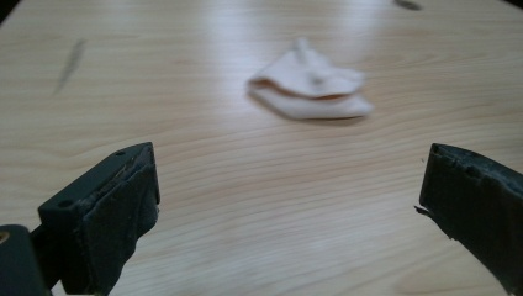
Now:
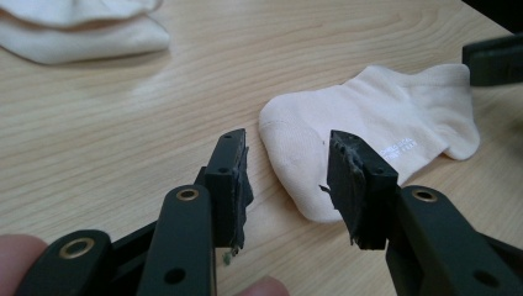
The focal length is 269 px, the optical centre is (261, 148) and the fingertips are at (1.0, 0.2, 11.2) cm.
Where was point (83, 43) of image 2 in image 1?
[320, 108]
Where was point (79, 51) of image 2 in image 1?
[317, 112]
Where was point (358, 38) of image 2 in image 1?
out of view
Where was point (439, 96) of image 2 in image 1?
out of view
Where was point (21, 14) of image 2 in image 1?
[283, 86]
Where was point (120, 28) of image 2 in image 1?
[345, 100]
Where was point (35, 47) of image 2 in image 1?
[290, 108]
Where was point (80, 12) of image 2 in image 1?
[323, 89]
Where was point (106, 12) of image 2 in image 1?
[340, 90]
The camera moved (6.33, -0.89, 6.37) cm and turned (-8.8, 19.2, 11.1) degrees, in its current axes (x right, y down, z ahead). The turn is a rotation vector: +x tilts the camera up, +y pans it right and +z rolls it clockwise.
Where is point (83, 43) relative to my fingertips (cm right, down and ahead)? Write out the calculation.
Same point in image 1: (320, 108)
Lens distortion: small
Without the rotation = (320, 108) rotated by (8.8, -19.2, -11.1) degrees = (216, 63)
Parallax in x = 216 - 83 = 133 px
Pixels from centre = 216 - 261 = -45 px
Depth = (focal length × move right - pixels from centre × move ahead) / parallax = (269 × 6.33 - (-45) × 6.37) / 133 = (1702.77 - (-286.65)) / 133 = 1989.42 / 133 = 15.0 cm
Right of the camera ≈ -10.1 cm
Down from the camera ≈ -5.9 cm
From the fingertips = (right, down, depth) - fingertips = (-10.1, -5.9, 15.0) - (1.0, 0.2, 11.2) = (-11.1, -6.1, 3.8) cm
Would the fingertips close on that exact spot? no
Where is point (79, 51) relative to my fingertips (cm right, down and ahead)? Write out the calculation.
Same point in image 1: (317, 112)
Lens distortion: small
Without the rotation = (317, 112) rotated by (8.8, -19.2, -11.1) degrees = (214, 67)
Parallax in x = 214 - 79 = 135 px
Pixels from centre = 214 - 261 = -47 px
Depth = (focal length × move right - pixels from centre × move ahead) / parallax = (269 × 6.33 - (-47) × 6.37) / 135 = (1702.77 - (-299.39)) / 135 = 2002.16 / 135 = 14.8 cm
Right of the camera ≈ -10.2 cm
Down from the camera ≈ -5.4 cm
From the fingertips = (right, down, depth) - fingertips = (-10.2, -5.4, 14.8) - (1.0, 0.2, 11.2) = (-11.2, -5.6, 3.6) cm
Would the fingertips close on that exact spot? no
